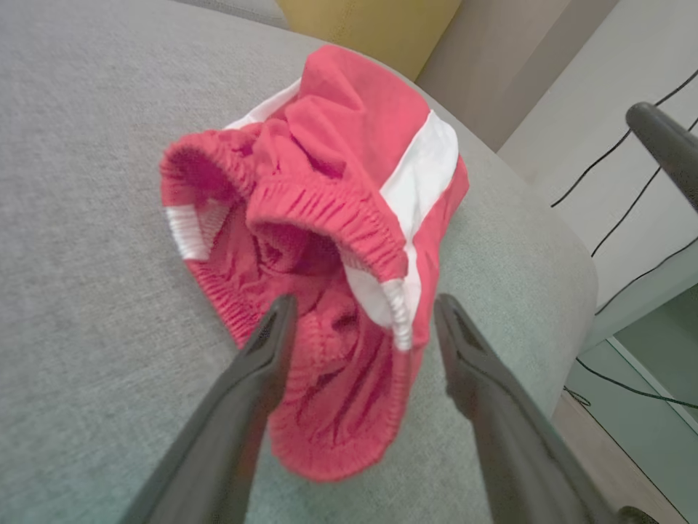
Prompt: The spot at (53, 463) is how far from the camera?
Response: 8.9 centimetres

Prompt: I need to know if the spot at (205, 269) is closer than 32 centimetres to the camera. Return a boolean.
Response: true

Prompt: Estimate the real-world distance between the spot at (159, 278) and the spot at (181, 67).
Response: 16.9 centimetres

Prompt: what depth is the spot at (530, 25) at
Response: 68.3 centimetres

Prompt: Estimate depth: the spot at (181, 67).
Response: 23.3 centimetres

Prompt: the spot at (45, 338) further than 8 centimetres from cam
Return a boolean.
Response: true

